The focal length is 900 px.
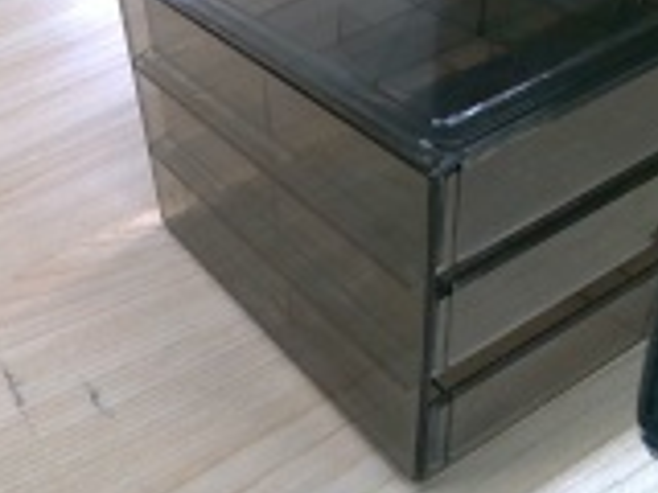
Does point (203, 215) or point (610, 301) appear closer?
point (610, 301)

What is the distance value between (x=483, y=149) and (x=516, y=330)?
62 mm

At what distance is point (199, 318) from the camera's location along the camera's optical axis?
28.4 cm

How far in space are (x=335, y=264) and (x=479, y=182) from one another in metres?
0.05

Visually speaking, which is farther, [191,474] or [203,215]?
[203,215]

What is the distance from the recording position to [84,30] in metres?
0.42

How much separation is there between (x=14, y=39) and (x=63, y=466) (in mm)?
254

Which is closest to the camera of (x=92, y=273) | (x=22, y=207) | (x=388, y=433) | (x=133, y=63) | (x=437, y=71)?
(x=437, y=71)

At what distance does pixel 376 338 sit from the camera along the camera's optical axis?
222mm

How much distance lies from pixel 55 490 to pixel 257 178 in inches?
4.01

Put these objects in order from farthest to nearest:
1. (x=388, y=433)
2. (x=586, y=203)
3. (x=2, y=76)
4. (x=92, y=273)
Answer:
1. (x=2, y=76)
2. (x=92, y=273)
3. (x=388, y=433)
4. (x=586, y=203)

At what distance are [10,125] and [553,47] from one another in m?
0.24

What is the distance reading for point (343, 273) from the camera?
0.22 meters

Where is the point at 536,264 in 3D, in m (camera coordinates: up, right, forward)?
(-0.004, 0.045, 0.217)

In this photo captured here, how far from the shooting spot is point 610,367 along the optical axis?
0.27m

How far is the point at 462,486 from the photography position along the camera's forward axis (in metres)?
0.24

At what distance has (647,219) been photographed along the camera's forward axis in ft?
0.79

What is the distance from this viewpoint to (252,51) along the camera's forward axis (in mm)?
207

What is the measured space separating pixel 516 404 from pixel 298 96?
10.5cm

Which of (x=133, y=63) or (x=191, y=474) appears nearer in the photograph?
(x=191, y=474)

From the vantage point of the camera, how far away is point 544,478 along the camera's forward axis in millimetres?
246

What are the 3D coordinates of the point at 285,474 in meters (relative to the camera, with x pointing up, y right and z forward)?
(-0.061, -0.013, 0.244)

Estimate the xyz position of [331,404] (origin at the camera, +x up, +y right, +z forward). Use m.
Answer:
(-0.045, -0.001, 0.261)
